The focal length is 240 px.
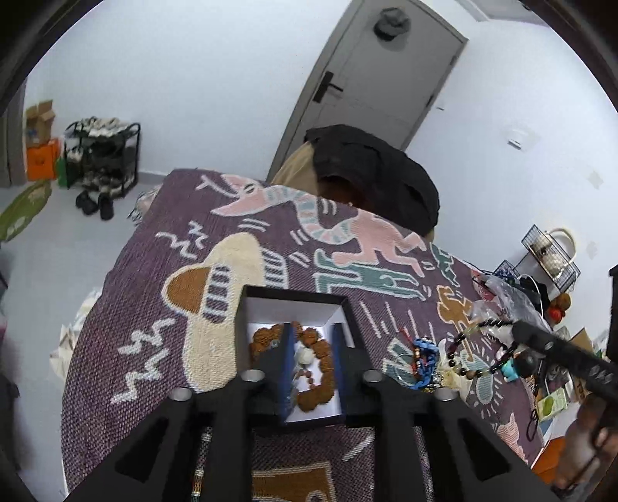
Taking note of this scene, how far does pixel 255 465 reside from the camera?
0.137m

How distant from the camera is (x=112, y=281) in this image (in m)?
0.174

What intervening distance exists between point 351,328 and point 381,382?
147 millimetres

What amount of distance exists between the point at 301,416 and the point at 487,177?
1.324 meters

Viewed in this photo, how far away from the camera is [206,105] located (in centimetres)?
114.8

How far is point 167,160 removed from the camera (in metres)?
1.350

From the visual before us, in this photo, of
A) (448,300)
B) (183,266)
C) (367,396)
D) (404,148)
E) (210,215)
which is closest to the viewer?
(367,396)

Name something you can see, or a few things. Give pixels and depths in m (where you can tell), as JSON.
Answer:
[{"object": "chair", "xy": [370, 170], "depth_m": 0.612}, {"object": "brown bead bracelet", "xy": [322, 370]}]

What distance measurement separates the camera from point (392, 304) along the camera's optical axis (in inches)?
13.86

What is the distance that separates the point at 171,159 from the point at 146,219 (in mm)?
1521

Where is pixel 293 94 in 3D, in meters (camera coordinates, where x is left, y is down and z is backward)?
(0.112, -1.103, -1.210)

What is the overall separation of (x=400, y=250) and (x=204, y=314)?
0.414 meters

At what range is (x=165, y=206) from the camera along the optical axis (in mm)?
290

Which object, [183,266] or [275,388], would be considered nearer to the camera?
[275,388]

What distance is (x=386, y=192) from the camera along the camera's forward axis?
65.3cm

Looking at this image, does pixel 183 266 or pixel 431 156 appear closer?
pixel 183 266

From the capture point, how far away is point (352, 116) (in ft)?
4.461

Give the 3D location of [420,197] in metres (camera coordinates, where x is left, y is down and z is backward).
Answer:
(-0.332, -0.216, -0.647)
